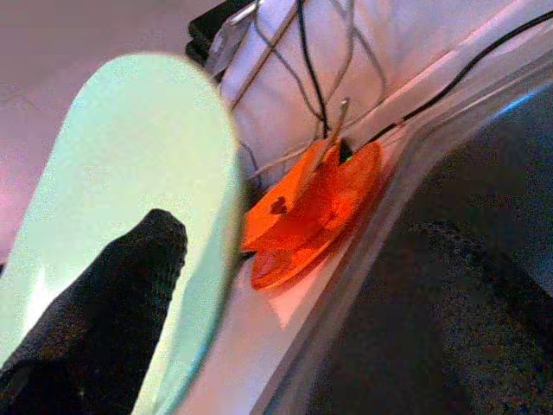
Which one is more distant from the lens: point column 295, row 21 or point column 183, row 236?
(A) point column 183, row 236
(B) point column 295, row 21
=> B
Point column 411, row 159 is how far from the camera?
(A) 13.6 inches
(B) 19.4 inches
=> A
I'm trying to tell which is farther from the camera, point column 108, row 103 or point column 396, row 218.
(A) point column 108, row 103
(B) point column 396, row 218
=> B
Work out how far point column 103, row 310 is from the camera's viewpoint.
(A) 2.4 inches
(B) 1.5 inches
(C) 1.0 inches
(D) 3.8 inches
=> A
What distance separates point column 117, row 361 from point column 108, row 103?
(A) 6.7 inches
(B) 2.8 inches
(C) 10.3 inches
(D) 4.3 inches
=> A
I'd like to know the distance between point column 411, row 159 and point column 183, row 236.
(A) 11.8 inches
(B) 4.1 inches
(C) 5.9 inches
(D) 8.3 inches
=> A
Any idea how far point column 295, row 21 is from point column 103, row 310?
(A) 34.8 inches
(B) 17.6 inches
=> B
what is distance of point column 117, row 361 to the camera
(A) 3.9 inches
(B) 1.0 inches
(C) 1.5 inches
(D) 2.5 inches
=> D
